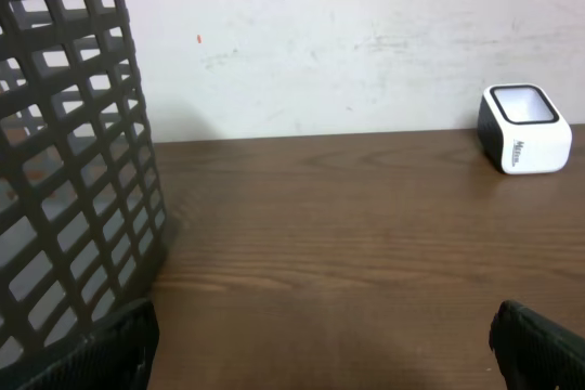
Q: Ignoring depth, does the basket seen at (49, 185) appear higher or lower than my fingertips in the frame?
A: higher
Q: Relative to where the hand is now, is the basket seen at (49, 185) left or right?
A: left
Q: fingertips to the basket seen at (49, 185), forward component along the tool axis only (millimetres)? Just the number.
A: 95
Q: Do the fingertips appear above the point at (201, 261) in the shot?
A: no
